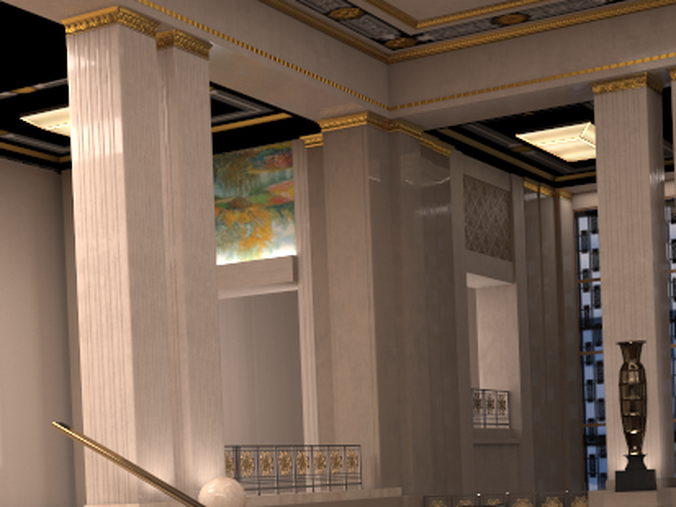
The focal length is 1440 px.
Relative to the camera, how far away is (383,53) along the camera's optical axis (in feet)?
69.4

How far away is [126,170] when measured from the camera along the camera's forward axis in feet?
51.1

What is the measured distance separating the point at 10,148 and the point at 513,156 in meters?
8.35

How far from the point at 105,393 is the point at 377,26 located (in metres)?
7.08

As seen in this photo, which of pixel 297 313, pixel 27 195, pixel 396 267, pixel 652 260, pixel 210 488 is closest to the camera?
pixel 210 488

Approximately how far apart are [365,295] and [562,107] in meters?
3.84

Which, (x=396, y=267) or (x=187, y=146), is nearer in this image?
(x=187, y=146)

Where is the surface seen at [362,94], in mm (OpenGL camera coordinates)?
(317, 2145, -20542)

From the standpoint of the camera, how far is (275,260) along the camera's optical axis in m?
22.0

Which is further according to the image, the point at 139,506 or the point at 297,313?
the point at 297,313

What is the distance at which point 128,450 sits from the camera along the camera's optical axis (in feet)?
49.7

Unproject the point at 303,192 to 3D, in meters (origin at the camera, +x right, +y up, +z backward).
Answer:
(-0.52, 0.89, -22.02)

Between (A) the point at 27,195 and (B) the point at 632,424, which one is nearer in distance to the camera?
(B) the point at 632,424

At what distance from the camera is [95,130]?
1578 cm

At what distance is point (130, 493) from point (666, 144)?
13.0m

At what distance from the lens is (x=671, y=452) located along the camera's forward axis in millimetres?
19476

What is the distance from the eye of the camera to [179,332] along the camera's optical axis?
16254mm

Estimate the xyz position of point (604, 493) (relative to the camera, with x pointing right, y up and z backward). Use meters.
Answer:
(3.26, -2.91, -17.62)

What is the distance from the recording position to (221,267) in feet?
73.5

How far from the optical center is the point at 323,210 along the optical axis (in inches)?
858

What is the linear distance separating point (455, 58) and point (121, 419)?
26.7 feet

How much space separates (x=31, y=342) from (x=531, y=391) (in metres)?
8.78

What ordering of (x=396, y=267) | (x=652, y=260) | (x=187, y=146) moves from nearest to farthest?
1. (x=187, y=146)
2. (x=652, y=260)
3. (x=396, y=267)
